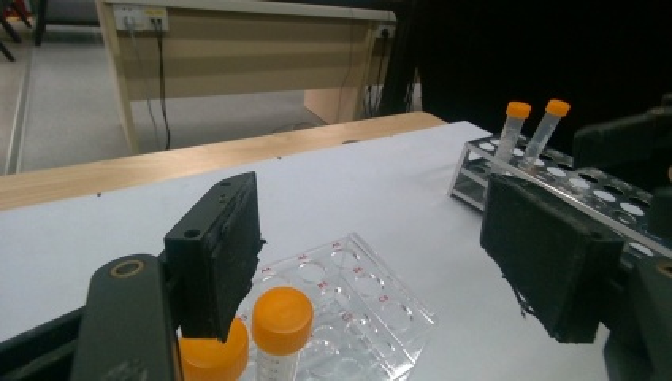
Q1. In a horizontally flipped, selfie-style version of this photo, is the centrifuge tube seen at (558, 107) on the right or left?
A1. left

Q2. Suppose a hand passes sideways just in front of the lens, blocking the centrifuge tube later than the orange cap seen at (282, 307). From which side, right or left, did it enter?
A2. left

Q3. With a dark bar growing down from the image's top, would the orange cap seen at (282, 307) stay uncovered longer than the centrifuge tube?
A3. yes

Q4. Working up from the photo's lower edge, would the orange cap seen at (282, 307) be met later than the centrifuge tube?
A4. no

